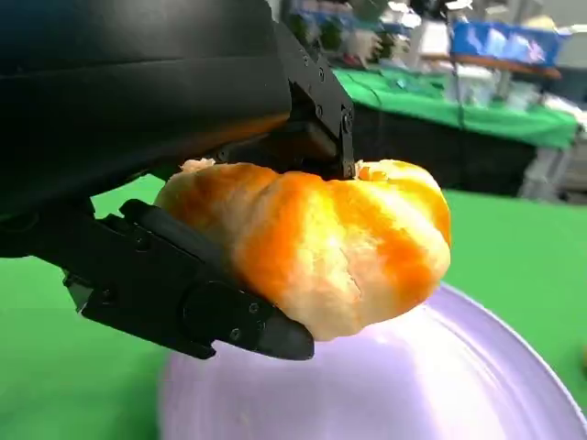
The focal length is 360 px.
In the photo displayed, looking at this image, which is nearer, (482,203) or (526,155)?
(482,203)

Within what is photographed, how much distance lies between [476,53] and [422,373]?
2.800 ft

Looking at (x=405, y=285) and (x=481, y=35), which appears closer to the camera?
(x=405, y=285)

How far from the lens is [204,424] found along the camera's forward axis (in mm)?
159

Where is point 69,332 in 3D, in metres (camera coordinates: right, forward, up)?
(-0.131, 0.205, -0.064)

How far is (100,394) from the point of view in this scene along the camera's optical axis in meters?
0.17

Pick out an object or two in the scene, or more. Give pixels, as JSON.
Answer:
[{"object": "roll", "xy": [322, 248]}]

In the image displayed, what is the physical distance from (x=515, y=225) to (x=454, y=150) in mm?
421

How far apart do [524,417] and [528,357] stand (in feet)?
0.12

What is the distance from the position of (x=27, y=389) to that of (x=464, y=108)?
2.757 ft

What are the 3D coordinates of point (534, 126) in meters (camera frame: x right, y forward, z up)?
(0.511, 0.775, 0.208)

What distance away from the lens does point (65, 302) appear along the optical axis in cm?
22.5

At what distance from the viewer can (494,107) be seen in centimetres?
80.9

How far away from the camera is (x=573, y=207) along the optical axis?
51.4 centimetres

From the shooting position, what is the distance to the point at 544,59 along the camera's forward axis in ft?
2.64

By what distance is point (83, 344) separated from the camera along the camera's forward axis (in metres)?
0.20

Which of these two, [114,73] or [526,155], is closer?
[114,73]

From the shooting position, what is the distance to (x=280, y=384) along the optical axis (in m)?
0.19
